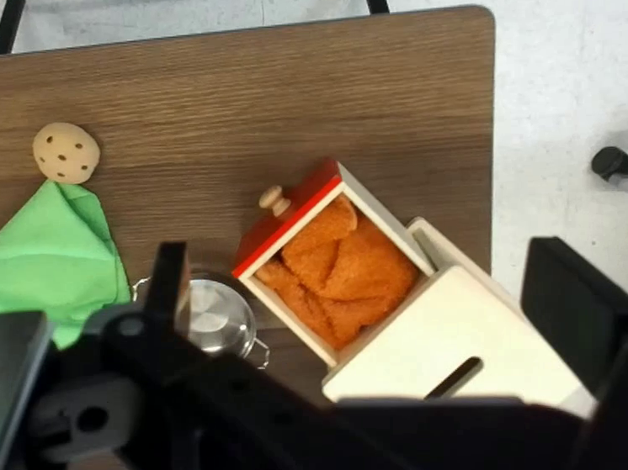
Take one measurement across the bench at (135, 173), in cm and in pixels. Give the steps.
Real size ≈ 21.0 cm
Edges: (127, 43), (143, 276)
Apparent size = √((143 - 127)² + (276 - 43)²) = 234 px
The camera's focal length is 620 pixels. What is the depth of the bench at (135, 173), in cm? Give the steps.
Distance = focal length × real size / apparent size = 620 × 21.0 / 234 = 55.6 cm
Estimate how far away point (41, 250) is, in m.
0.54
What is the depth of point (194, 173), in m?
0.54
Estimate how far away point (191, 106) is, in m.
0.52
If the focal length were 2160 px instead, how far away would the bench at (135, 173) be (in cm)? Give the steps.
Distance = focal length × real size / apparent size = 2160 × 21.0 / 234 = 193.8 cm
